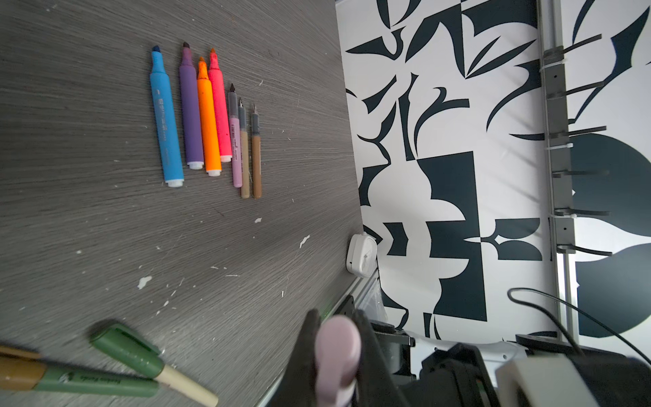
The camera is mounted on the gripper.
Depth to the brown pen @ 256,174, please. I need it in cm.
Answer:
~30.6 cm.
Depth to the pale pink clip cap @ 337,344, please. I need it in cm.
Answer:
~7.2 cm.
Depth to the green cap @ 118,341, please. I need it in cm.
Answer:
~17.3 cm.
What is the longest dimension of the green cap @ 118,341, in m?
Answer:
~0.057 m.
